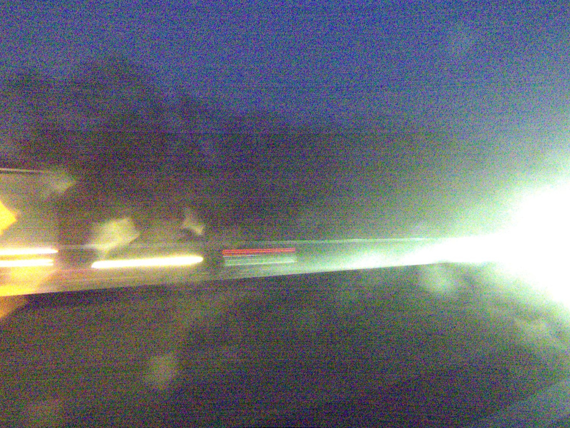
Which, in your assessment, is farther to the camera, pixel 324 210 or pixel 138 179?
pixel 324 210

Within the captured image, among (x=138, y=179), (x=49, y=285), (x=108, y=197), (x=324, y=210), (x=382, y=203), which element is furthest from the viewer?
(x=382, y=203)

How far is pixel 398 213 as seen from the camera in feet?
173

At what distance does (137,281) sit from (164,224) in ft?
74.7

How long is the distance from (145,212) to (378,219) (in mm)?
30498

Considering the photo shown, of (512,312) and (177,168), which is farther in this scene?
(177,168)

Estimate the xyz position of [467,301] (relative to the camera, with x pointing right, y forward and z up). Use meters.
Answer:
(2.23, 4.29, -1.03)

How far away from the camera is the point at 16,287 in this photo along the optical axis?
12.0 meters

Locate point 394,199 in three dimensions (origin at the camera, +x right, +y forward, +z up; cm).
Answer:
(1753, 5650, 217)

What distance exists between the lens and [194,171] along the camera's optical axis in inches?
1443

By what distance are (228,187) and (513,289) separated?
3285cm

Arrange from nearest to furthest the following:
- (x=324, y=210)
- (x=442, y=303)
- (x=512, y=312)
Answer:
(x=442, y=303)
(x=512, y=312)
(x=324, y=210)

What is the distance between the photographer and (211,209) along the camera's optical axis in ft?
121

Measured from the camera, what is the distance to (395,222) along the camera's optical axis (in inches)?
1985

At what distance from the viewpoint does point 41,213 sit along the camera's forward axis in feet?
40.2

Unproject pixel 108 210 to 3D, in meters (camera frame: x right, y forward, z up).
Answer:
(-16.15, 31.95, 0.29)

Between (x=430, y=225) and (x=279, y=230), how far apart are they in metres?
27.8

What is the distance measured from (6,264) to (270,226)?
26.7m

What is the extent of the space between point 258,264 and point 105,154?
90.5 feet

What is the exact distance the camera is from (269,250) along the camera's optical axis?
1248 centimetres

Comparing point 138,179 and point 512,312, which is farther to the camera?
point 138,179

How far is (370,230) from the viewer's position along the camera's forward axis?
147ft

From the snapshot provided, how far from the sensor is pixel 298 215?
4218 centimetres
